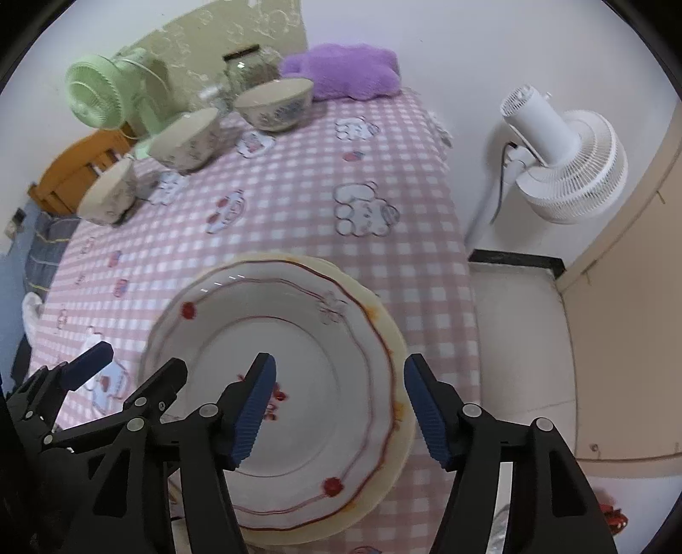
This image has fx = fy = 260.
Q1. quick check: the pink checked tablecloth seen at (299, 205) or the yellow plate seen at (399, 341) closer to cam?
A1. the yellow plate

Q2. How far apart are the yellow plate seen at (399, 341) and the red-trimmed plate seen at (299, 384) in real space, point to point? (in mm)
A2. 70 millimetres

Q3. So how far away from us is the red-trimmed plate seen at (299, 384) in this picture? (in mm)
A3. 162 millimetres

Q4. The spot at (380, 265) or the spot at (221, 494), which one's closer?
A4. the spot at (221, 494)

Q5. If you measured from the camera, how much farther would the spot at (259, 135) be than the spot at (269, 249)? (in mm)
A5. 108 millimetres

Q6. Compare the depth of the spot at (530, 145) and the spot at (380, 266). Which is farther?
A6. the spot at (530, 145)

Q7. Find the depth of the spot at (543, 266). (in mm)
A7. 958 millimetres

